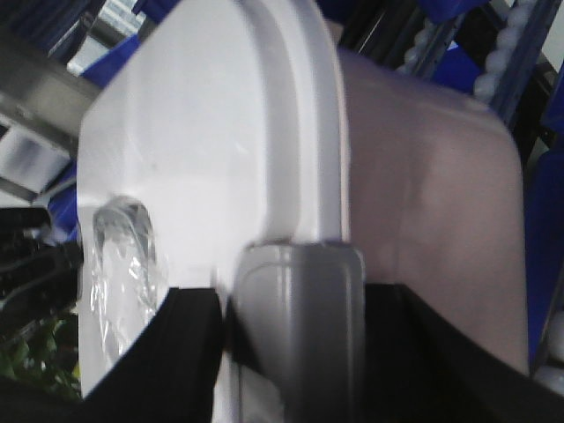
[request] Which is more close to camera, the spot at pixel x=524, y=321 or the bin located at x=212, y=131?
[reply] the bin located at x=212, y=131
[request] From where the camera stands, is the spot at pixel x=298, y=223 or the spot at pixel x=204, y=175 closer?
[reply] the spot at pixel x=298, y=223
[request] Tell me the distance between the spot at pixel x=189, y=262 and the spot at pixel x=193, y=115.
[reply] 0.04 m
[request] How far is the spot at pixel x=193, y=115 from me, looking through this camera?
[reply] 0.13 m
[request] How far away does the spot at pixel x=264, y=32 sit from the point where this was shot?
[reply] 0.10 m
